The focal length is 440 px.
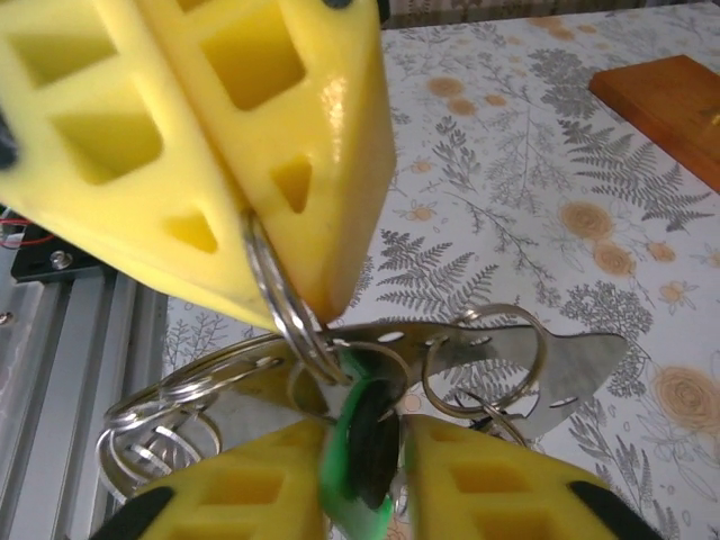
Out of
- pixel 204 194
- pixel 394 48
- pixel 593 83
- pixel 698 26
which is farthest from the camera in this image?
pixel 698 26

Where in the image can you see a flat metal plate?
(551, 360)

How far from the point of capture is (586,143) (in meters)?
0.407

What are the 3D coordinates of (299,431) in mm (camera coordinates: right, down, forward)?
(-12, 30, 82)

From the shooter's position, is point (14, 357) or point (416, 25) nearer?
point (14, 357)

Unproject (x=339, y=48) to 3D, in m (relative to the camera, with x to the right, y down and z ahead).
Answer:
(-0.003, -0.025, 0.050)

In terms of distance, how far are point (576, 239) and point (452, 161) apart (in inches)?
4.90

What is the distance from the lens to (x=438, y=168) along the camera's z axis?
38.6 centimetres

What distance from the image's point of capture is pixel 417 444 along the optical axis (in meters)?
0.075

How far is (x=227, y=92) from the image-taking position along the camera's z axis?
52mm

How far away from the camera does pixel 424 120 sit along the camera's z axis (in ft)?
1.408

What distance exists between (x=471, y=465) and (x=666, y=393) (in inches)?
9.95

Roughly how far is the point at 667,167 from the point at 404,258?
0.263 metres

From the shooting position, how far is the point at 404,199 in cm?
36.1

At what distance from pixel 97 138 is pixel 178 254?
17mm

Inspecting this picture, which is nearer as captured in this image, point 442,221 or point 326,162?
point 326,162

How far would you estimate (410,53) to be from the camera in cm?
51.2

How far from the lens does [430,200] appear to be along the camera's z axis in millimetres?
360
